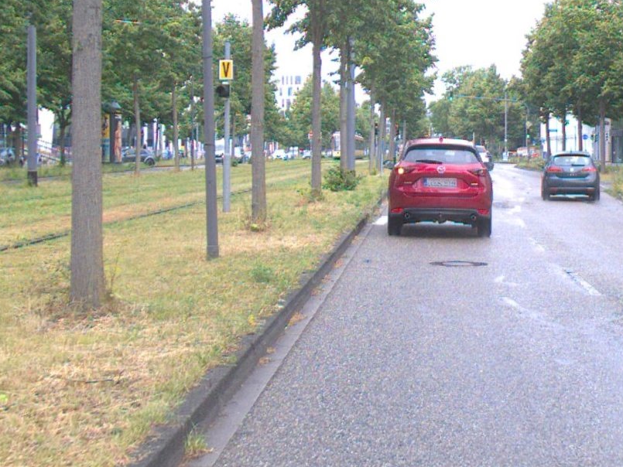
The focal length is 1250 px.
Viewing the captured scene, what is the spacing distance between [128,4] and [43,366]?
42864 millimetres

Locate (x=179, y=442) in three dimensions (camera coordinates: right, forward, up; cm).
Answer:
(-62, 619, -95)

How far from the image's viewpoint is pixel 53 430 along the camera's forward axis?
6255 millimetres

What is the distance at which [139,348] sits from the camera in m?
8.69

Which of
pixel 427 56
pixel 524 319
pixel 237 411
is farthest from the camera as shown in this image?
pixel 427 56

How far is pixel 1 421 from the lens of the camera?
6586mm

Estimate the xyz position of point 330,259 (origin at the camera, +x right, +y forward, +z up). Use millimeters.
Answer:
(240, 15632, -309)

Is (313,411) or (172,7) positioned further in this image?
(172,7)

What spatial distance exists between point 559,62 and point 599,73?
4.07m

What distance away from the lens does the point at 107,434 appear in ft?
20.1

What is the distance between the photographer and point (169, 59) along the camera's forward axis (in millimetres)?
68035

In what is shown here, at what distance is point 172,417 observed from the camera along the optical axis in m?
6.38

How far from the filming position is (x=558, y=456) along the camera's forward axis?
631cm

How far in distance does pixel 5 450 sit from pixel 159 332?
3473mm

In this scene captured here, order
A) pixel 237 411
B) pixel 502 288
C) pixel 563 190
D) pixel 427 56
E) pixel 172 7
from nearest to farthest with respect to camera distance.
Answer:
pixel 237 411
pixel 502 288
pixel 563 190
pixel 172 7
pixel 427 56

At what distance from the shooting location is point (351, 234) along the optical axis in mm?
20091

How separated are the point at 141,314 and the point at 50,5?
34658 millimetres

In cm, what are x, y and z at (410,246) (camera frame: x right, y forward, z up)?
(157, 1981, -19)

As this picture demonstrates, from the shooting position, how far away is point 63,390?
7.35m

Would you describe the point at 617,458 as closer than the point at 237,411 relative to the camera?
Yes

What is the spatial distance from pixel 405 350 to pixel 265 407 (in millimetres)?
2161

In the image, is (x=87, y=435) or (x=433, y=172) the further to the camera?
(x=433, y=172)

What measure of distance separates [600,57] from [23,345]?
2350 inches
